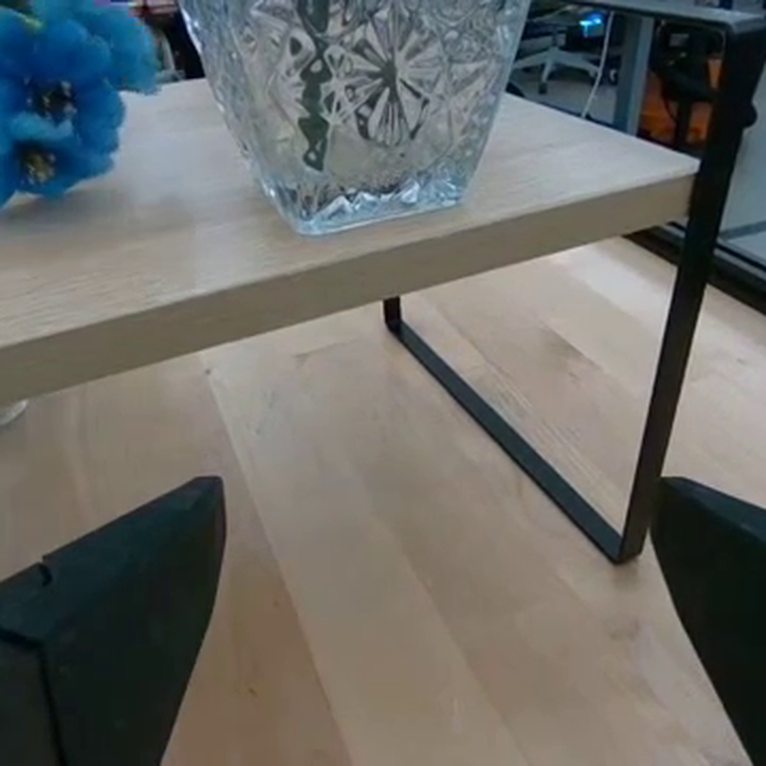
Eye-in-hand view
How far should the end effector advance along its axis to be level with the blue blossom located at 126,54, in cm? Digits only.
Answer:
10.8
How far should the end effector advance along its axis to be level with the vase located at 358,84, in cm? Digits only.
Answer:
4.8
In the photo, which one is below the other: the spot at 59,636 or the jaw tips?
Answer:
the spot at 59,636
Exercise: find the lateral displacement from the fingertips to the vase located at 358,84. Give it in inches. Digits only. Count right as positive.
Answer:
-0.5
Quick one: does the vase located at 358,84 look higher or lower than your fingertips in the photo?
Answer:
higher
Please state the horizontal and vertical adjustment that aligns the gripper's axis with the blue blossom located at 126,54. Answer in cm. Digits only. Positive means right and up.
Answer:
(-7.6, 7.4)
